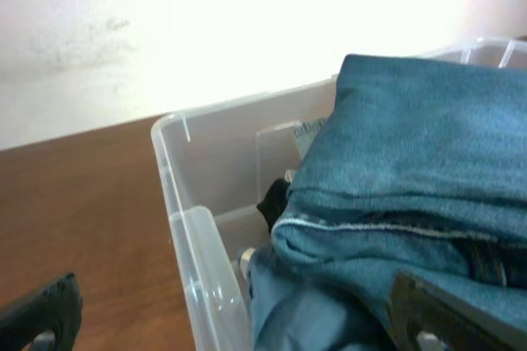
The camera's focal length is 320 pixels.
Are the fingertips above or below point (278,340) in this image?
In the image, the fingertips are above point (278,340).
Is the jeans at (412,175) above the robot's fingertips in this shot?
Yes.
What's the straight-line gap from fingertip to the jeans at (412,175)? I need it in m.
Close to 0.137 meters.
